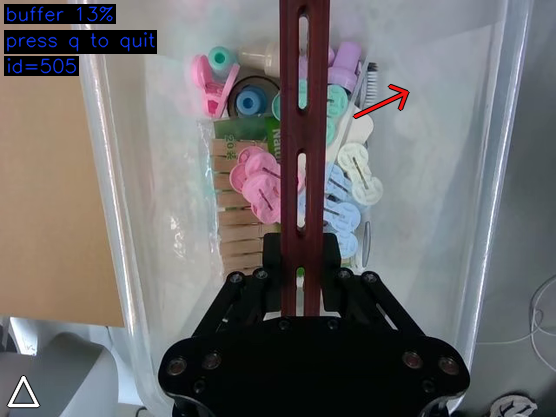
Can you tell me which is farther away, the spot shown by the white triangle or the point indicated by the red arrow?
the spot shown by the white triangle
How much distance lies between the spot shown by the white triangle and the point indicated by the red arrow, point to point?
0.632 m
